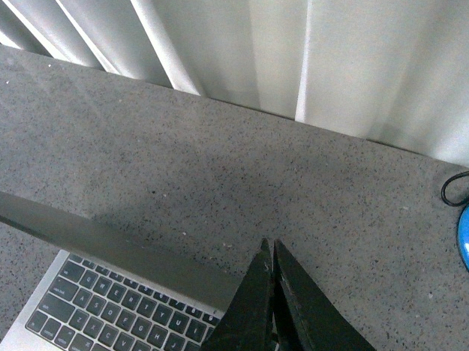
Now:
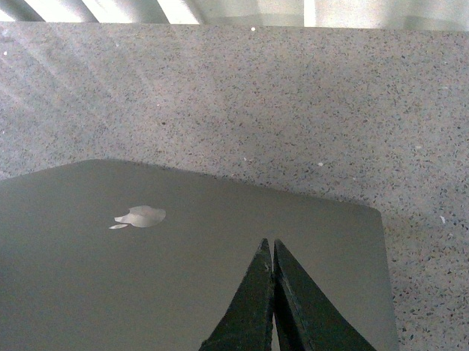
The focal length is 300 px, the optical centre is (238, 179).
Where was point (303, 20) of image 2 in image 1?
[294, 114]
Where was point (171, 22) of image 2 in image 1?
[174, 88]
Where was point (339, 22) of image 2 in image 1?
[325, 125]
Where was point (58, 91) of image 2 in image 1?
[55, 135]
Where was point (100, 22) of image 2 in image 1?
[107, 71]
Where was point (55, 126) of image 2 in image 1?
[47, 172]
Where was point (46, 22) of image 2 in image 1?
[54, 58]
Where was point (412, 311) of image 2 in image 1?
out of view
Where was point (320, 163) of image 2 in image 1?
hidden
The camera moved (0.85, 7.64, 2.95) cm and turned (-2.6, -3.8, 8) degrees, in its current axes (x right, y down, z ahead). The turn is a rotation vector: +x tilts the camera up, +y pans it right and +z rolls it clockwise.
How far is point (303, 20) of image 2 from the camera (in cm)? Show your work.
In image 1: (294, 114)
Lens distortion: small
Without the rotation = (294, 114) rotated by (2.6, 3.8, -8) degrees = (305, 90)
Shift in y = 90 - 20 = 70 px
Pixels from centre = 90 - 179 = -89 px
Depth = (focal length * move down - pixels from centre * move ahead) / shift = (300 * 7.64 - (-89) * 2.95) / 70 = (2292 - (-262.55)) / 70 = 2554.55 / 70 = 36.5 cm
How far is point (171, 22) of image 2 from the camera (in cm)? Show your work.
In image 1: (174, 88)
Lens distortion: small
Without the rotation = (174, 88) rotated by (2.6, 3.8, -8) degrees = (181, 83)
Shift in y = 83 - 22 = 61 px
Pixels from centre = 83 - 179 = -96 px
Depth = (focal length * move down - pixels from centre * move ahead) / shift = (300 * 7.64 - (-96) * 2.95) / 61 = (2292 - (-283.2)) / 61 = 2575.2 / 61 = 42.2 cm
